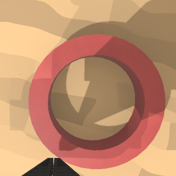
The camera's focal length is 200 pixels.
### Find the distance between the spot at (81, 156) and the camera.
16.5 cm

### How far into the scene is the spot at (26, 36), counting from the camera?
17.7 cm

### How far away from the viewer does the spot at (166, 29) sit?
18.7 cm

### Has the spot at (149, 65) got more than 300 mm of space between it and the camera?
no

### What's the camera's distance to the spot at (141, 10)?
18.4 cm

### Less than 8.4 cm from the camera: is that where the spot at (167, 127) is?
no

